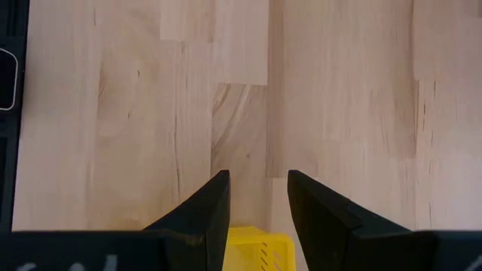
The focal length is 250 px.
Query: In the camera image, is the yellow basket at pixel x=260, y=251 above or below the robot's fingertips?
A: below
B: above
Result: A
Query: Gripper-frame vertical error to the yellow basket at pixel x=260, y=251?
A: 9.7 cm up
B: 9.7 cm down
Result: B
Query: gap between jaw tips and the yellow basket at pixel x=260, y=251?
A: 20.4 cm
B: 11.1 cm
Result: B
